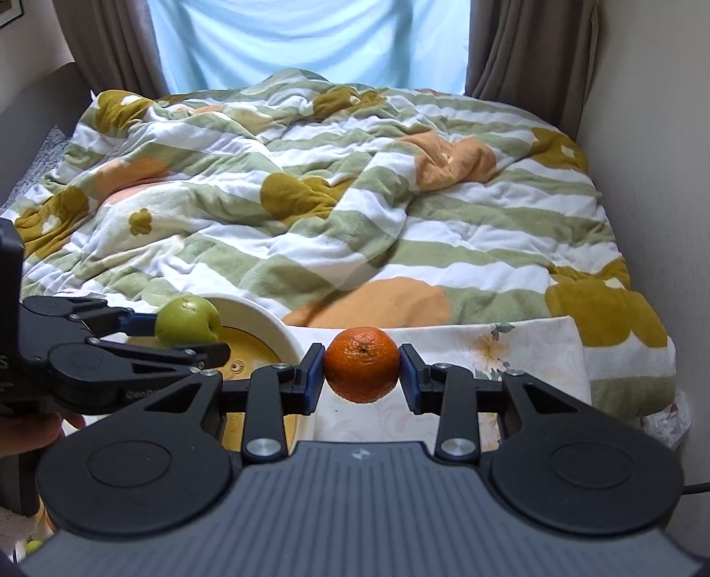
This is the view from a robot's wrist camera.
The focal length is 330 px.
The camera sees pixel x=537, y=327 at a depth of 262 mm.
Measured from the camera, pixel x=232, y=350 is 264 mm away.
Seen from the camera, pixel x=500, y=60 lies further off than pixel x=568, y=505 by about 838 mm.
Of pixel x=280, y=45 and pixel x=368, y=148, the shallower in depth is pixel x=368, y=148.
